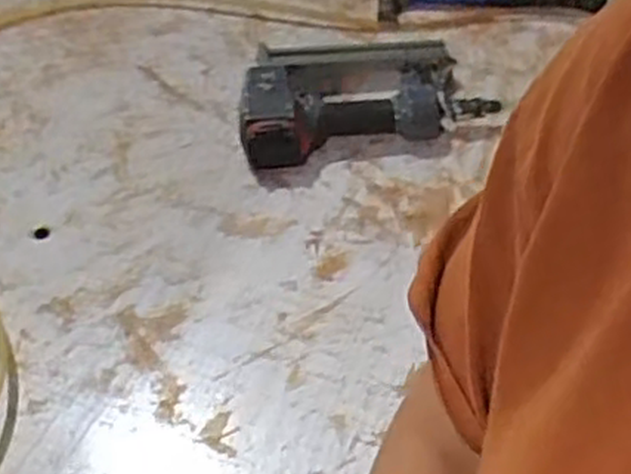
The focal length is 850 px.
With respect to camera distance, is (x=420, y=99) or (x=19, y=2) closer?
(x=420, y=99)

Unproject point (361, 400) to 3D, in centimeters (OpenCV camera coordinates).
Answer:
(3.8, 13.4, 70.2)

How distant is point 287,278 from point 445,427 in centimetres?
35.0

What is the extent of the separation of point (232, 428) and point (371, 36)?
0.515 metres

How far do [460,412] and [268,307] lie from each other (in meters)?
0.382

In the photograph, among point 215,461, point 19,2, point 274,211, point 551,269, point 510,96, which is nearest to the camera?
point 551,269

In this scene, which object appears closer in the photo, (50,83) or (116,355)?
(116,355)

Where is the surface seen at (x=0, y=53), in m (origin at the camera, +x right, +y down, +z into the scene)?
(-0.371, -0.216, 1.008)

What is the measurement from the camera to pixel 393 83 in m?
0.959

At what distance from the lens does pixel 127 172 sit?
2.901 feet

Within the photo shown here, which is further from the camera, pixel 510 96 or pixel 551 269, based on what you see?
pixel 510 96

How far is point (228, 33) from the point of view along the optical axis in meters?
1.026

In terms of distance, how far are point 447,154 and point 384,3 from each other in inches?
10.61

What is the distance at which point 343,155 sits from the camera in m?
0.883

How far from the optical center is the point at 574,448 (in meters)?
0.279

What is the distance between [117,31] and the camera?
1.027m

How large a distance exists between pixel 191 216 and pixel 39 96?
25.7 cm

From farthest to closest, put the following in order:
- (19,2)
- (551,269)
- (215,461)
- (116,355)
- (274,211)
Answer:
(19,2), (274,211), (116,355), (215,461), (551,269)

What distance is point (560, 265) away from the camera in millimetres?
284

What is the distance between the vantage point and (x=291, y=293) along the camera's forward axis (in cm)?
77.5

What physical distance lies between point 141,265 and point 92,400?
145mm

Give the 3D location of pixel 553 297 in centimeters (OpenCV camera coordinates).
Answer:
(8.1, 2.1, 29.0)

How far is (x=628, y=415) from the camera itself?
10.40 inches
